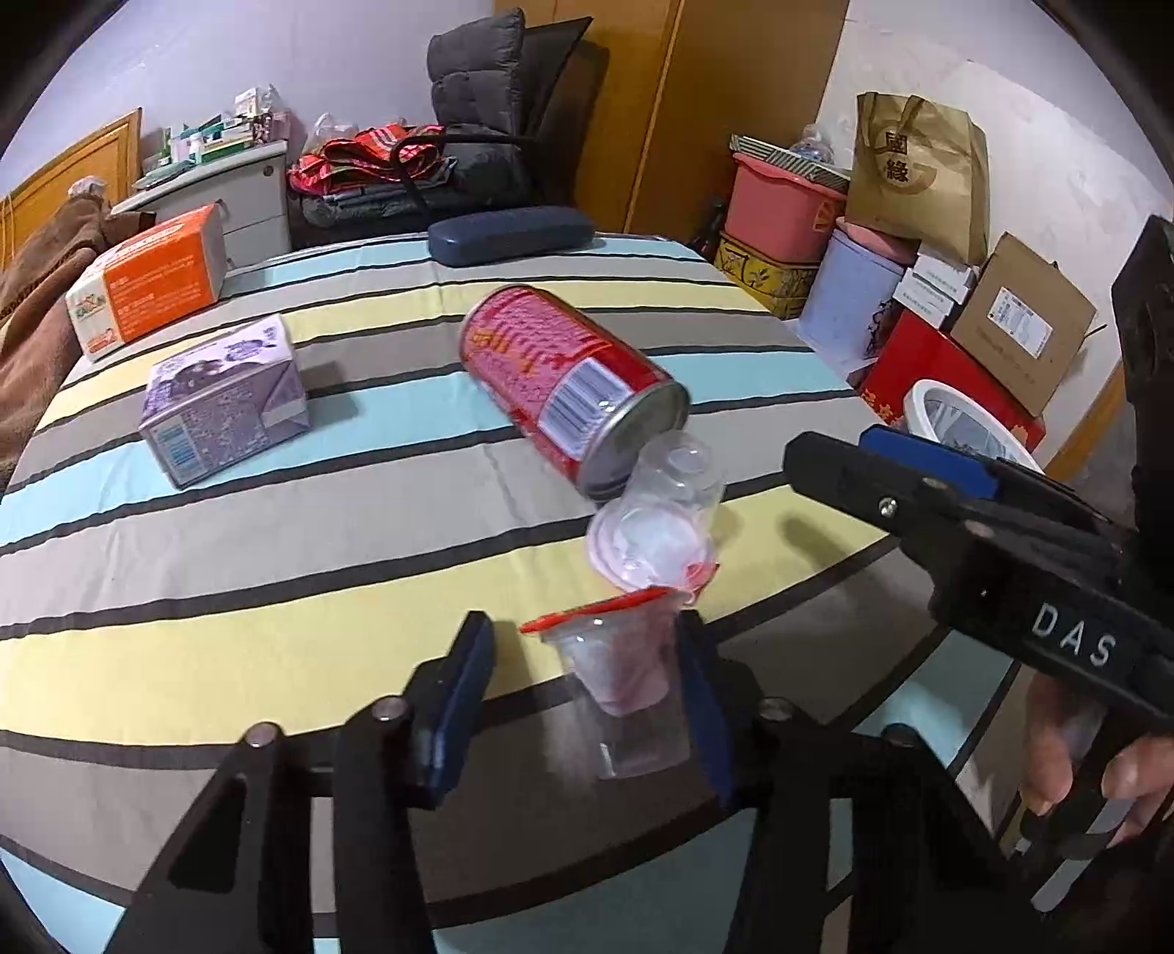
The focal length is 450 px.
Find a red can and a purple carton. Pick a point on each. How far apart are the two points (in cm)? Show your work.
Red can: pixel (566, 382), depth ≈ 13.6 cm
Purple carton: pixel (228, 401), depth ≈ 12.6 cm
Gap across the image ≈ 12.5 cm
Depth gap = 13.6 - 12.6 = 1.0 cm
Total distance = sqrt(gap across the image^2 + depth gap^2) = sqrt(12.5^2 + 1.0^2) = 12.5 cm
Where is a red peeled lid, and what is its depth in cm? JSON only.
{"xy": [631, 601], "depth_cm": 10.6}
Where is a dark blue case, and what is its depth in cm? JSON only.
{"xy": [511, 233], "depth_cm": 28.4}
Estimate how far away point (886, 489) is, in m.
0.091
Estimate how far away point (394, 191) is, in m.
0.582
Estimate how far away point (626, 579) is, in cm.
14.3
